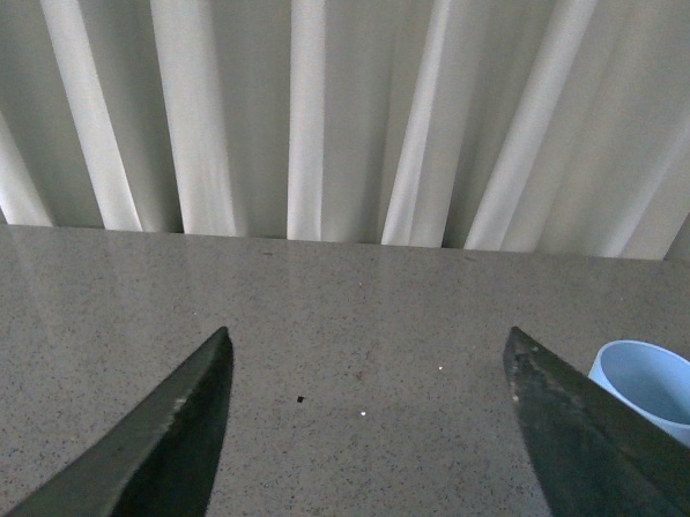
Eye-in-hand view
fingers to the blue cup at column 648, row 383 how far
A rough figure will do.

The gap is 0.37m.

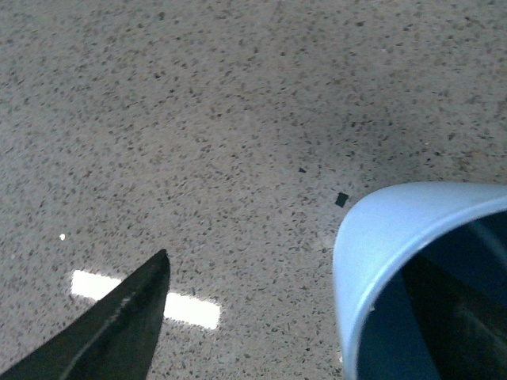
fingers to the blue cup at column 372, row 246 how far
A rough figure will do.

The gap is 0.03m.

